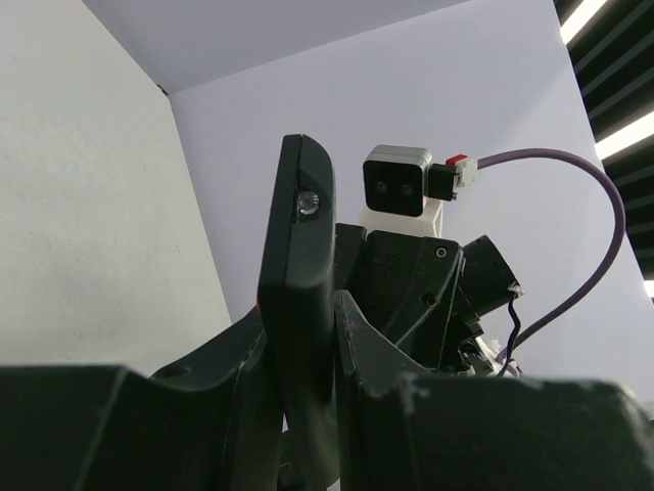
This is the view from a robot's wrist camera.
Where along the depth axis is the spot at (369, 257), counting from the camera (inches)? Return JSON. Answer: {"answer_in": 10.5}
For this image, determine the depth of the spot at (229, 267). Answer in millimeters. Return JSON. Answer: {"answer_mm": 892}
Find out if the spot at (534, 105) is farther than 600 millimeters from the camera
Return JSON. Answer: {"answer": true}
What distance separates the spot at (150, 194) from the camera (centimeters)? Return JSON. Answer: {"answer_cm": 63.6}
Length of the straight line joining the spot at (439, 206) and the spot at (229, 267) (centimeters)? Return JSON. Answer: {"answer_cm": 68.5}
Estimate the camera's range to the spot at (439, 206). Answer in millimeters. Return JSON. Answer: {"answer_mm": 276}
